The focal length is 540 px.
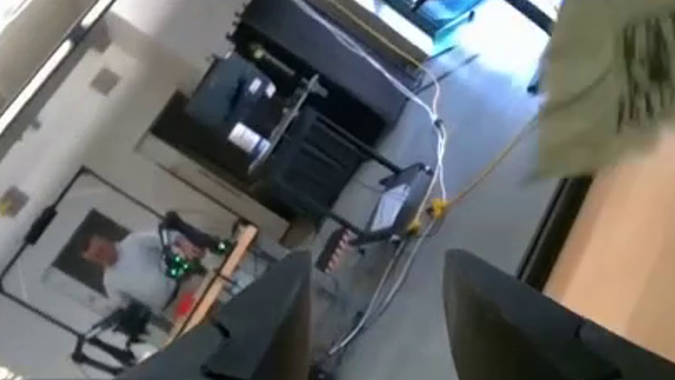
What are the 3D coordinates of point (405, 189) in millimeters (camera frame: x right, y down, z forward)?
(402, -6, 3205)

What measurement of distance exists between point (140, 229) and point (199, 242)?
0.42 metres

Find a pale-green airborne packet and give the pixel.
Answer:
(634, 47)

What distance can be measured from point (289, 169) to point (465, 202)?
1060 mm

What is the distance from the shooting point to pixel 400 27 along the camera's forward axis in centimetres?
410.7

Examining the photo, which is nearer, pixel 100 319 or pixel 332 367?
pixel 332 367

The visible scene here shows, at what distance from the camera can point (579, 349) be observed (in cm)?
6.5

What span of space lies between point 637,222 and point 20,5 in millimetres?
3609

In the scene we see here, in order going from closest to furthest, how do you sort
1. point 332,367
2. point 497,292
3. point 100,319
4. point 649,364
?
point 649,364
point 497,292
point 332,367
point 100,319

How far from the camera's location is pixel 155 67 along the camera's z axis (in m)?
3.81

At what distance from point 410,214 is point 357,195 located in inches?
24.89

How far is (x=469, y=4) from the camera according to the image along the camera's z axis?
3.94m

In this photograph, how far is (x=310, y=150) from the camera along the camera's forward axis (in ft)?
10.80

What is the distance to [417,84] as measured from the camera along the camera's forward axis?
396.7 cm

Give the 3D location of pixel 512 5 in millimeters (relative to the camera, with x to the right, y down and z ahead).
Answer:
(888, -936, 2722)

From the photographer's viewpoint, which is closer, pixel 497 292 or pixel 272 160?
pixel 497 292

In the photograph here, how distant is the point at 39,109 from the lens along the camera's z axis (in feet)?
11.69

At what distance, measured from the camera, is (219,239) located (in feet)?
10.77
